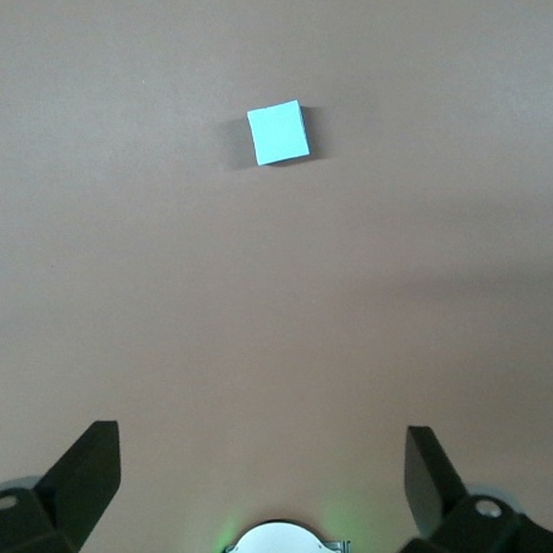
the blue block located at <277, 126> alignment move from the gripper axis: 0.3 inches to the left / 7.4 inches up
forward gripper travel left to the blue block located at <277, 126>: 15.4 inches
